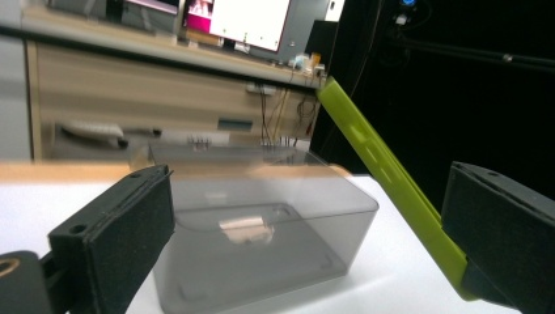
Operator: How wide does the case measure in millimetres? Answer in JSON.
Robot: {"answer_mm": 14}
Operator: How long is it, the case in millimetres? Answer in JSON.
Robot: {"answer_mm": 126}
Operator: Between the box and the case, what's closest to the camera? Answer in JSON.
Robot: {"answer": "case"}
